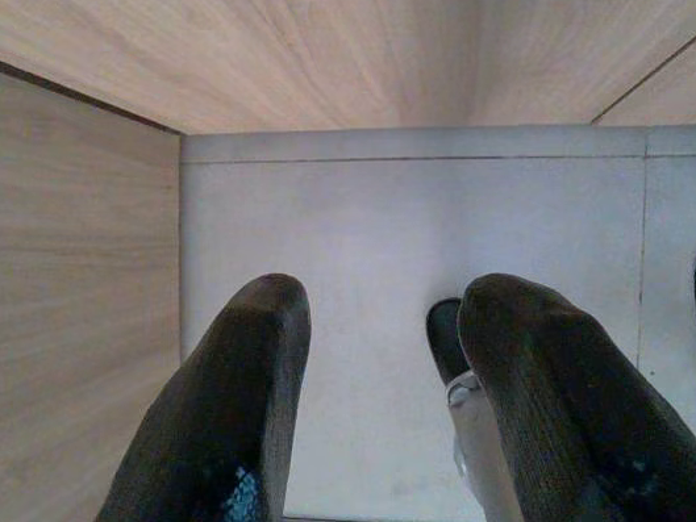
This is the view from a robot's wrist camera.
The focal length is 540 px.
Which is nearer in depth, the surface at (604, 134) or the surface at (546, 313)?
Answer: the surface at (546, 313)
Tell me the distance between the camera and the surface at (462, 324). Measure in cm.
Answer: 10.3 centimetres
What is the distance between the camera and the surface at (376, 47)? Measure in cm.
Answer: 37.8 centimetres
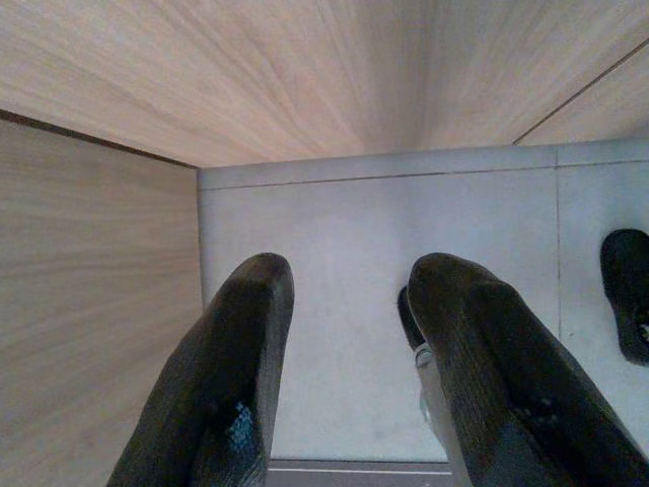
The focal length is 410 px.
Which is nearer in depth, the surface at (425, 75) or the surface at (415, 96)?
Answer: the surface at (425, 75)
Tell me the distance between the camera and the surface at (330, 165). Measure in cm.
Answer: 69.0 centimetres
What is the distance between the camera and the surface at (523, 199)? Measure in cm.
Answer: 64.6 centimetres
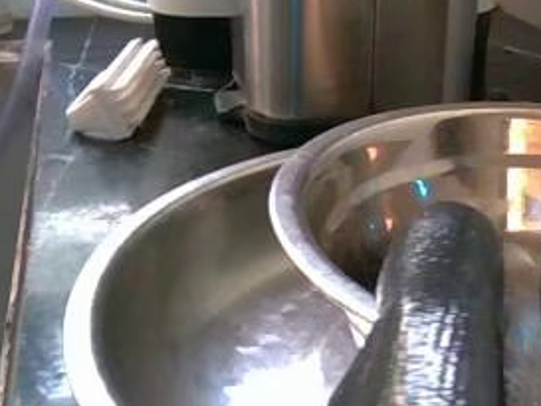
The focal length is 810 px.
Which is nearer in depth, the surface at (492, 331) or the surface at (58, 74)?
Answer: the surface at (492, 331)
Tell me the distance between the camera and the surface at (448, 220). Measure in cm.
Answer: 9.1 centimetres
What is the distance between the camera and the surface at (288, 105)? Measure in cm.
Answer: 36.8 centimetres
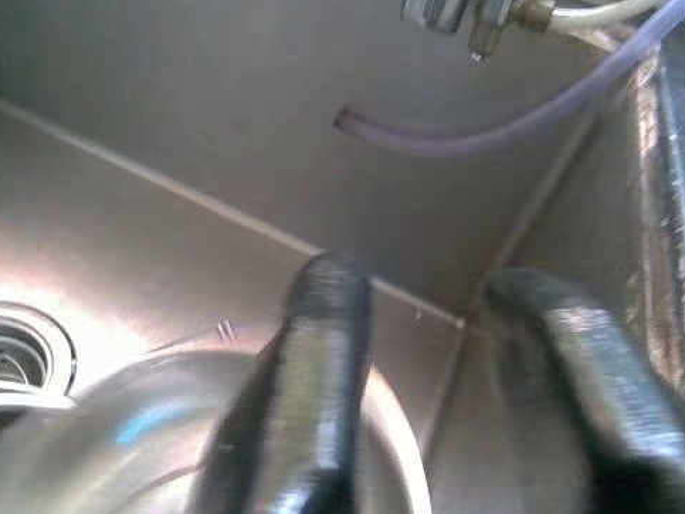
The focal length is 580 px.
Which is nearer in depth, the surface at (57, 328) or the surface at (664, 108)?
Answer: the surface at (664, 108)
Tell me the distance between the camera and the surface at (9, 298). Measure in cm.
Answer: 38.2 centimetres
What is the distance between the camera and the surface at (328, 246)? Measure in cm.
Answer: 44.4 centimetres
